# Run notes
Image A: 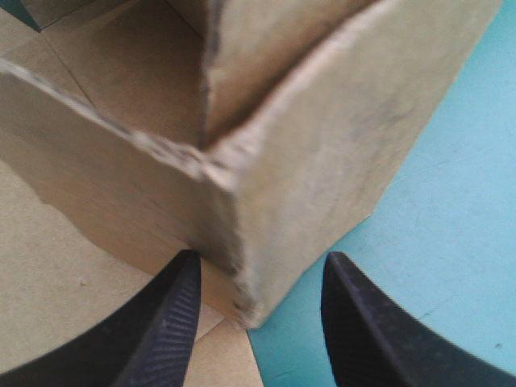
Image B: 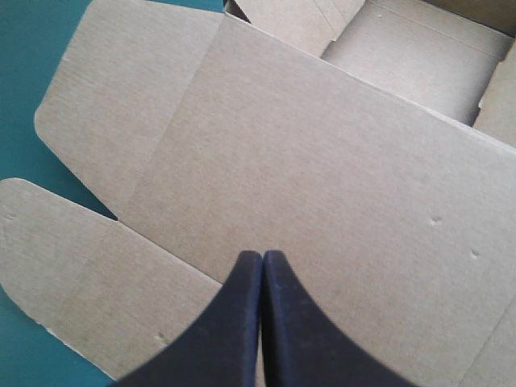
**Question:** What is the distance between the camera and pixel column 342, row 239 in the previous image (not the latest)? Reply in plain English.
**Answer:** Roughly 242 mm.

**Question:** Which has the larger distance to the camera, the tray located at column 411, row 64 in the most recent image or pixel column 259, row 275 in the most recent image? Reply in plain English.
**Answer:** The tray located at column 411, row 64 in the most recent image sits farther back.

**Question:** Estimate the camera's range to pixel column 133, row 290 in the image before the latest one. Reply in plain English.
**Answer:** Depth: 236 mm.

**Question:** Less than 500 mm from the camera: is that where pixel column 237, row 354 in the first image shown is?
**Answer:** Yes

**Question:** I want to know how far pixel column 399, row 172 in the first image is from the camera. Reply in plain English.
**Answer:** 257 mm or so.

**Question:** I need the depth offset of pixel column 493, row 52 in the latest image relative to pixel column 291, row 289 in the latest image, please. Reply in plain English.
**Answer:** Pixel column 493, row 52 in the latest image sits 308 mm further back.

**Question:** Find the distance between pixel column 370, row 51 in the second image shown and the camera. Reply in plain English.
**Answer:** Close to 402 mm.

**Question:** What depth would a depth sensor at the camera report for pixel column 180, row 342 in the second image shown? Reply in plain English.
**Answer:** Its depth is about 72 mm.

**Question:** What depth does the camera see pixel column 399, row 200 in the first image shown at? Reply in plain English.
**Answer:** It's about 250 mm away.

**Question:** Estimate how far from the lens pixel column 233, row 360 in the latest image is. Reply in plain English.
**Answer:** That's 66 mm.

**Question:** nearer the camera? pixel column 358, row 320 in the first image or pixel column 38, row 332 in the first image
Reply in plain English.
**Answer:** That's pixel column 358, row 320 in the first image.

